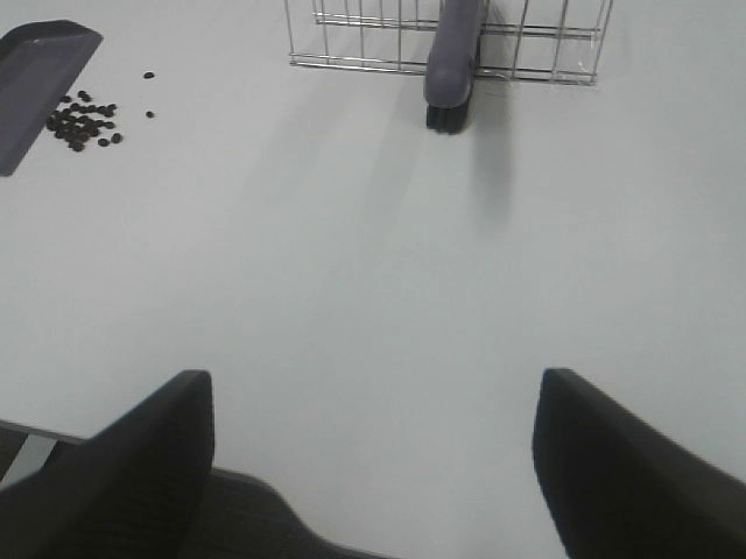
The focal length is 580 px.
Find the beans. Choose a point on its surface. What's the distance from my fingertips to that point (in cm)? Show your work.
Where the fingertips would meet: at (374, 410), depth ~ 12.0 cm
Beans: at (84, 121), depth ~ 54.7 cm
Forward = object depth - fingertip depth = 54.7 - 12.0 = 42.7 cm
Right of the fingertips ~ -26.9 cm
Down from the fingertips ~ -15.9 cm
Distance = sqrt(forward**2 + right**2 + down**2) = sqrt(42.7**2 + (-26.9)**2 + (-15.9)**2) = 52.9 cm
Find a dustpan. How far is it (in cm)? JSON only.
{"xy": [36, 82], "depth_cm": 59.2}
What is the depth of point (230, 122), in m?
0.540
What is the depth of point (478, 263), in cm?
42.4
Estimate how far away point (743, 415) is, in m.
0.345
